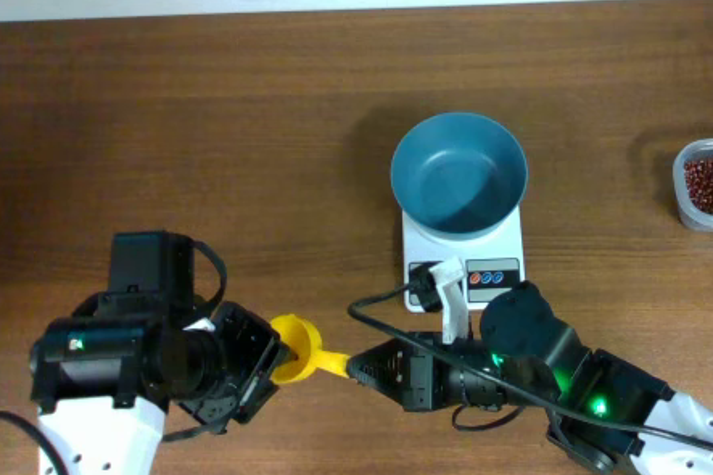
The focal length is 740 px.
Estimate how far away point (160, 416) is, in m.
0.49
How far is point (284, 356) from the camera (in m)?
0.65
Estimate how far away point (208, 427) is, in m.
0.63
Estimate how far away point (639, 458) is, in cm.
52.9
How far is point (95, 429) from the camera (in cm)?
44.5
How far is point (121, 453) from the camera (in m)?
0.44
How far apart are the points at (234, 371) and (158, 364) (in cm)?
13.8
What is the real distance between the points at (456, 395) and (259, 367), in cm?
17.0
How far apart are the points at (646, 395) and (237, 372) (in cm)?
33.2
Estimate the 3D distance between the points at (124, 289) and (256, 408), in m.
0.18
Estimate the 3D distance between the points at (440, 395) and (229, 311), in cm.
20.0
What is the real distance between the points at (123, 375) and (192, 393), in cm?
12.8
